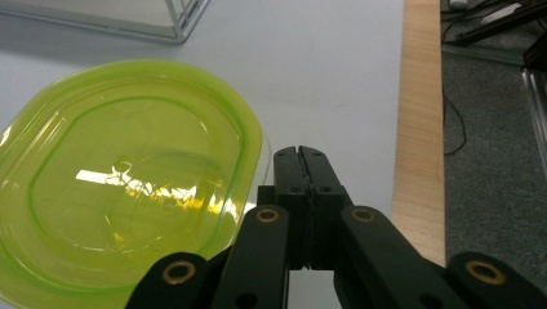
Given the wooden tabletop @ (422, 129) and the translucent lime-green lid @ (123, 174), return the one closer to the camera.
translucent lime-green lid
Given the point at (501, 191) and the point at (439, 92), return the one closer to the camera.
point at (439, 92)
Given the point at (201, 110) and the point at (510, 255), return the one closer to the camera.
point at (201, 110)
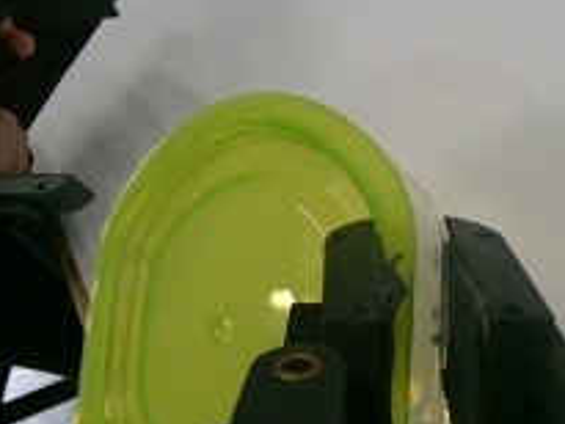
Given the point at (73, 12) and the point at (73, 282), return the one closer to the camera.
point at (73, 12)
Given the point at (478, 75) and the point at (525, 381), return the one closer to the camera.
point at (525, 381)
Given the point at (511, 147) and the point at (86, 229), return the one closer to the camera.
point at (511, 147)
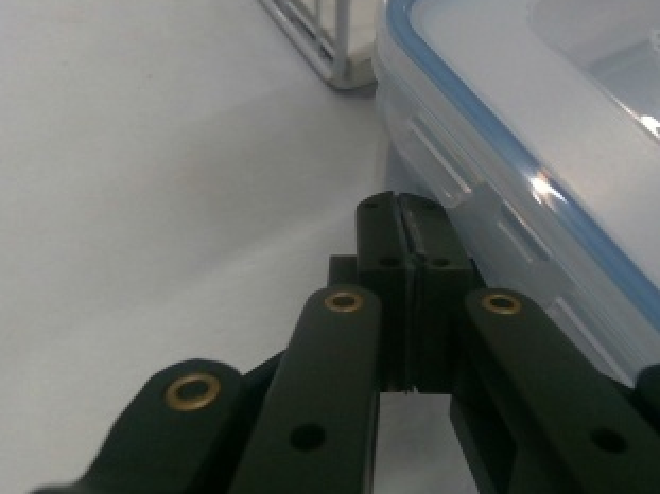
Given the point at (136, 81) and the point at (304, 285), return the one closer to the camera.
point at (304, 285)
Given the point at (68, 162) and the point at (47, 348), return the one closer to the camera.
point at (47, 348)
Given the point at (308, 117) and the point at (126, 399), return the one closer to the camera.
point at (126, 399)
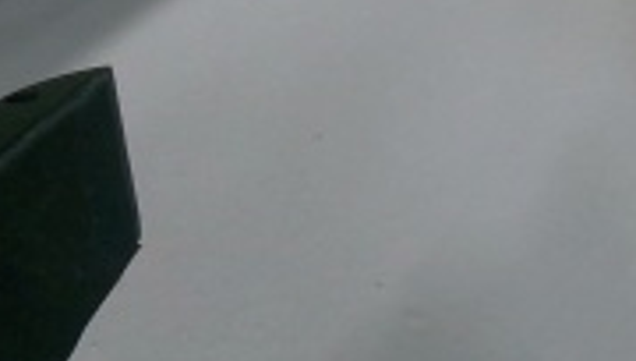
Given the point at (404, 267) and the point at (51, 65), return the one closer to the camera.
point at (404, 267)
Given the point at (79, 118) and the point at (605, 12), return the one closer to the camera.
point at (79, 118)
Given the point at (623, 323) and the point at (397, 40), return the one closer to the camera.
point at (623, 323)
